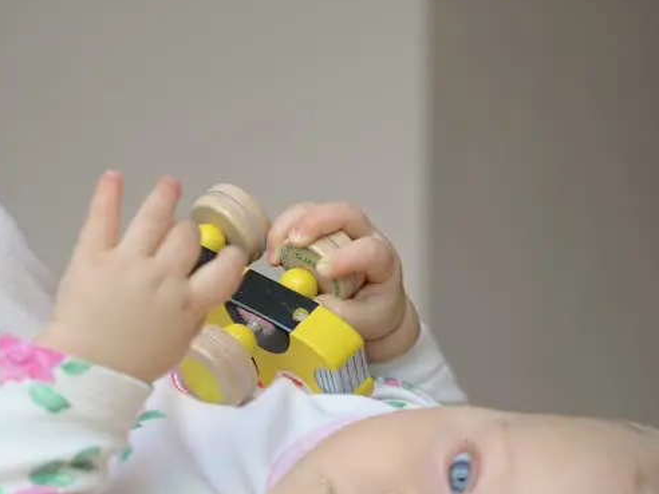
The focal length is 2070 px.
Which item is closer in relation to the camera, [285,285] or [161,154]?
[285,285]

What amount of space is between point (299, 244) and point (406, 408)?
0.17 m

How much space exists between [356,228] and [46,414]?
1.15 feet

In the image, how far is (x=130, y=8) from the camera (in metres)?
4.07

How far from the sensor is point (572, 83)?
4.34m

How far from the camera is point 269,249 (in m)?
1.22

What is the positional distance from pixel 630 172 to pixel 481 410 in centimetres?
358

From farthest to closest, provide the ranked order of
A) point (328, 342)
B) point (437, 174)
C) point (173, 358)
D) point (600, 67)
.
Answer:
point (600, 67)
point (437, 174)
point (328, 342)
point (173, 358)

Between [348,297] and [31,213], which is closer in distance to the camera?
[348,297]

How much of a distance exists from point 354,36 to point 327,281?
102 inches

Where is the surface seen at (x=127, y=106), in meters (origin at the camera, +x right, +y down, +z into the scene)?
(-0.39, -0.27, 4.05)

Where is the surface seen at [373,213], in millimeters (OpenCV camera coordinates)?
(79, -60, 3744)

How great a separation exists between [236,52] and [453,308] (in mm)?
662

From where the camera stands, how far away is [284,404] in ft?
3.91

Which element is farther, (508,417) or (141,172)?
(141,172)

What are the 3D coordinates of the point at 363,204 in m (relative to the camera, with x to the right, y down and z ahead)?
(0.06, -0.08, 3.78)

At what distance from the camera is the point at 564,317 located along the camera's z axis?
4221 mm

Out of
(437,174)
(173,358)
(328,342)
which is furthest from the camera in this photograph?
(437,174)

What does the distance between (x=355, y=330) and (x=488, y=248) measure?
8.58 ft

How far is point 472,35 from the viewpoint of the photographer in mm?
3918

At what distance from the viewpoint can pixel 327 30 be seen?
152 inches

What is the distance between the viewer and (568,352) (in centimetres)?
423

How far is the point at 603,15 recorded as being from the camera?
451 cm
